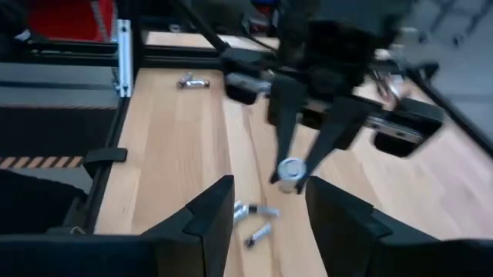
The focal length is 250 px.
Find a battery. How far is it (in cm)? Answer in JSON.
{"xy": [291, 168], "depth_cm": 15.4}
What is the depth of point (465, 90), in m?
2.436
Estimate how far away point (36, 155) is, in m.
1.332
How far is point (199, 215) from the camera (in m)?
0.068
